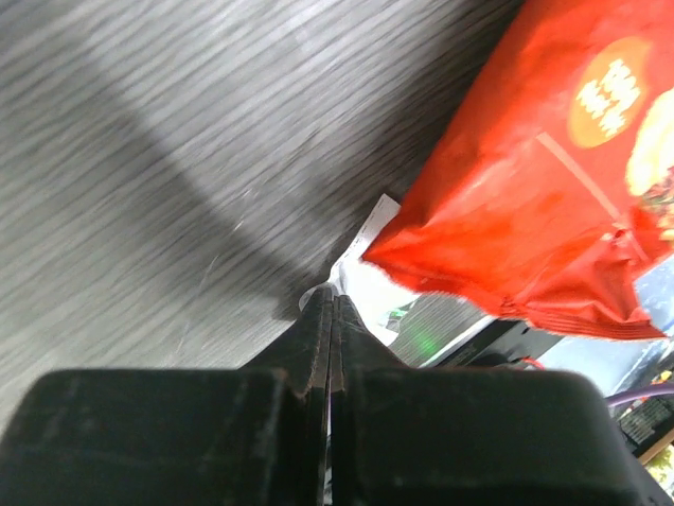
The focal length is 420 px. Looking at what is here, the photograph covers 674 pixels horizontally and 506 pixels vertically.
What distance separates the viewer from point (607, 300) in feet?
0.56

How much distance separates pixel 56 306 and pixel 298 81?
85 mm

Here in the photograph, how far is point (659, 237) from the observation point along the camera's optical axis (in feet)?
0.54

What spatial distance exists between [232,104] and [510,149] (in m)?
0.07

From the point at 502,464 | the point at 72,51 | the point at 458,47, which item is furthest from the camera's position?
the point at 458,47

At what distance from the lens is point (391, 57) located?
11.3 cm

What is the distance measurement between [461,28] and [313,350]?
99 mm

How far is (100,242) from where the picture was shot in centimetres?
10.3

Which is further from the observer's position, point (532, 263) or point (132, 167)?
point (532, 263)

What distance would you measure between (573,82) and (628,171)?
45mm

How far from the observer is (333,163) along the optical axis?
12.3 cm

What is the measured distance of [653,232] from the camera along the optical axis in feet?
0.53

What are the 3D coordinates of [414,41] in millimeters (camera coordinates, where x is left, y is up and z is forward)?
(-21, 58, 113)

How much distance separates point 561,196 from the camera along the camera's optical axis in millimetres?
122

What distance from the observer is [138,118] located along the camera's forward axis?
0.299 feet

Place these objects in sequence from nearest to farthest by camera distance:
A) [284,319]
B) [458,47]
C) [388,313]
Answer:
1. [458,47]
2. [284,319]
3. [388,313]

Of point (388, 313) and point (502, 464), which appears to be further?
point (388, 313)

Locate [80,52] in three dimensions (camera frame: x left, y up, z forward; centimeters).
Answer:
(5.0, 3.9, 8.0)

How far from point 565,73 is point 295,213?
80mm

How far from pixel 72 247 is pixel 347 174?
0.250ft

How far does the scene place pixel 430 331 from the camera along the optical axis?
20.9cm

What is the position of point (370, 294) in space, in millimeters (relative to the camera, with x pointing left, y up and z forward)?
(-13, -16, 161)

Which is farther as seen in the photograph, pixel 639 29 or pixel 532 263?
pixel 532 263
